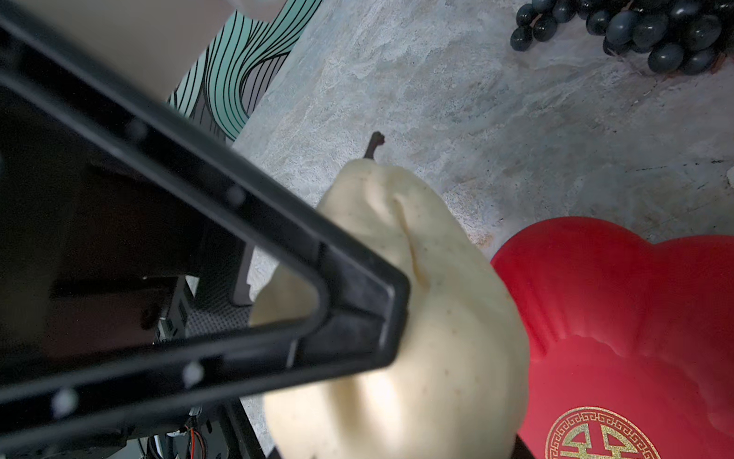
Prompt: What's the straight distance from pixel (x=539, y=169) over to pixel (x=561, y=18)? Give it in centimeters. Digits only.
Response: 12.8

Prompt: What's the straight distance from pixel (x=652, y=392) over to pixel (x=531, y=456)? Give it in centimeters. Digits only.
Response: 16.3

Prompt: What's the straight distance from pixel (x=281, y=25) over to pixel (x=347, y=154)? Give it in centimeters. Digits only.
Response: 31.7

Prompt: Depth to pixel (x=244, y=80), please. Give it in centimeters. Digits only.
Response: 56.3

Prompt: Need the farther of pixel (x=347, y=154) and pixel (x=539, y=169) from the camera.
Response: pixel (x=347, y=154)

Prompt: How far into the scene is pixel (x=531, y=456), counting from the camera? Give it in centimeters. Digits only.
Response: 6.7

